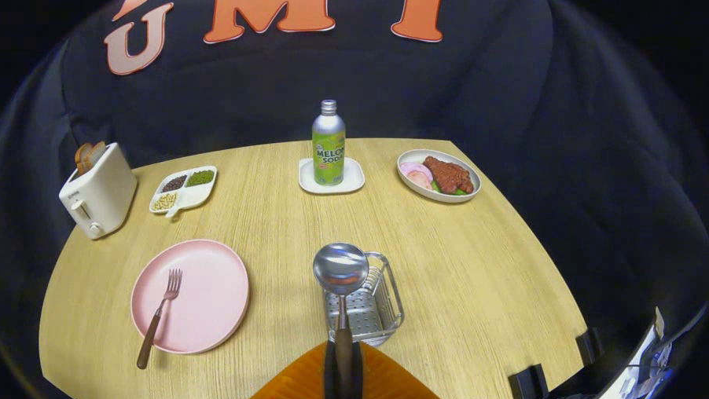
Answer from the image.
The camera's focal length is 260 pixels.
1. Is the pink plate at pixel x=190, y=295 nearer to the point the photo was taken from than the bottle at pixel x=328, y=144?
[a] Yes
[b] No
a
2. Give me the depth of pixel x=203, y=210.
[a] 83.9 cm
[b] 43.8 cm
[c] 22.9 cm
b
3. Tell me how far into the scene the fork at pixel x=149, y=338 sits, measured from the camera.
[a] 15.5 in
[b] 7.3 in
b
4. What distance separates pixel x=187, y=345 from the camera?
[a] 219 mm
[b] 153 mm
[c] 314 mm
a
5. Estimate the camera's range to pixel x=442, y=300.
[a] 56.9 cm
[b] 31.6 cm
b
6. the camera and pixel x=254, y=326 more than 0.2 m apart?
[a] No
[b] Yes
b
